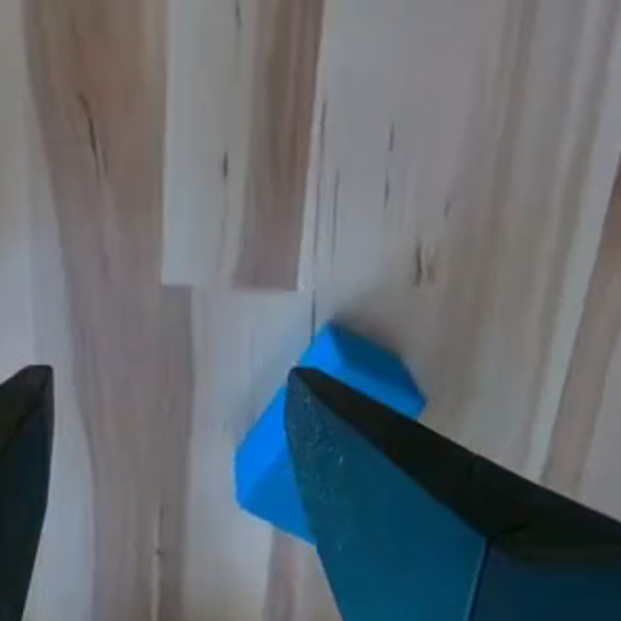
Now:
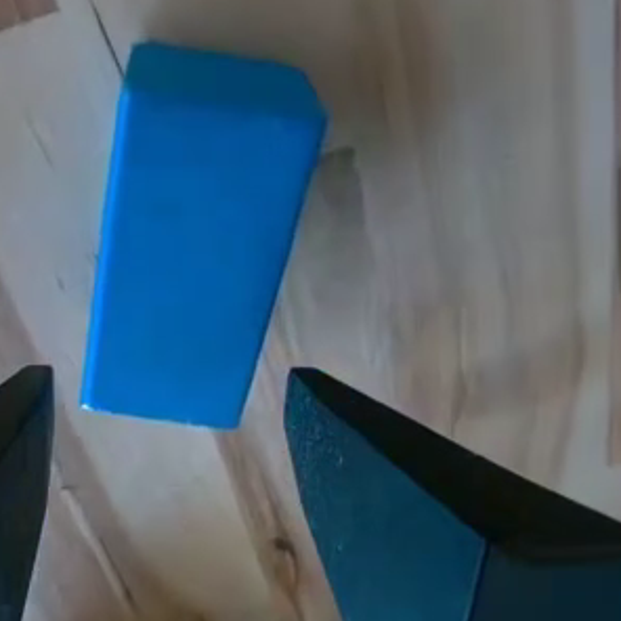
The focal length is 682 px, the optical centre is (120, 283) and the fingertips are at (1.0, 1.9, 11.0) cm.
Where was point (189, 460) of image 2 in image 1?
[247, 551]
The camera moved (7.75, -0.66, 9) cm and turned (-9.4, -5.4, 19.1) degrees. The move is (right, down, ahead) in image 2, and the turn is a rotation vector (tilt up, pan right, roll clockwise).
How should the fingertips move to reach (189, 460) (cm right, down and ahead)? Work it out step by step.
Same point in image 1: (247, 551)
Lens distortion: small
With the camera's turn undone = (247, 551) rotated by (9.4, 5.4, -19.1) degrees = (369, 371)
Shift in x = 369 - 189 = 180 px
Pixels from centre = 369 - 120 = 249 px
Depth = (focal length × move right - pixels from centre × move ahead) / shift = (682 × 7.75 - 249 × 9) / 180 = (5285.5 - 2241) / 180 = 3044.5 / 180 = 16.9 cm
Right of the camera = (x - centre x) × depth / focal length = (189 - 120) × 16.9 / 682 = 1.7 cm
Down from the camera = (y - centre y) × depth / focal length = (460 - 283) × 16.9 / 682 = 4.4 cm
From the fingertips = (right, down, depth) - fingertips = (1.7, 4.4, 16.9) - (1.0, 1.9, 11.0) = (0.7, 2.5, 5.9) cm
Would closing now pinch that exact spot? no
